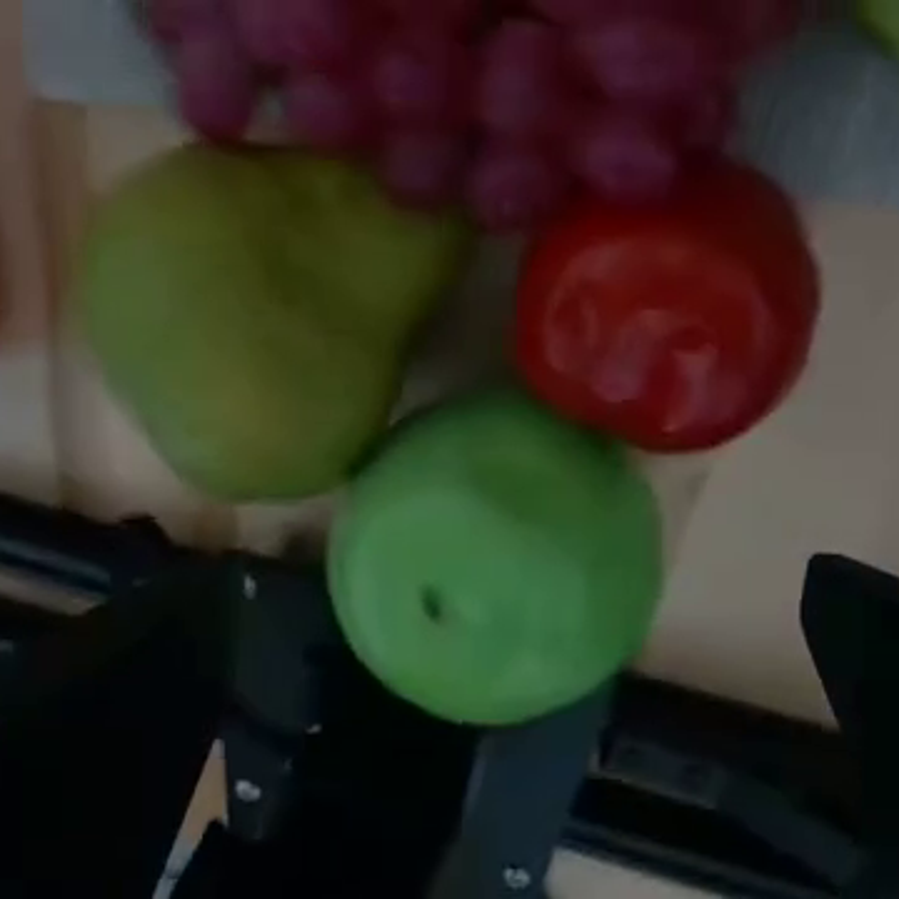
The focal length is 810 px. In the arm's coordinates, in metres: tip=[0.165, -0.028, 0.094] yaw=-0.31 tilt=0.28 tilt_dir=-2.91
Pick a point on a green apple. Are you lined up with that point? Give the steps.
Green apple: at (498, 525)
Where the gripper would land: (593, 413)
Error right in the image ≈ -0.016 m
Error up in the image ≈ -0.022 m
Image right, in the arm's axes = (cos(yaw), sin(yaw)) = (cos(-0.31), sin(-0.31)) = (0.952, -0.305)
Image up, in the arm's axes = (-sin(yaw), cos(yaw)) = (0.305, 0.952)
Move = error right × image right + error up × image up = -0.016 × (0.952, -0.305) + (-0.022) × (0.305, 0.952) = (-0.022, -0.016) m
New position = tip + move = (0.165, -0.028) + (-0.022, -0.016) = (0.143, -0.044) m
Distance to move = √((-0.022)² + (-0.016)²) = 0.027 m
Lined up (within 0.02 m)? 0.027 ≥ 0.02, so no
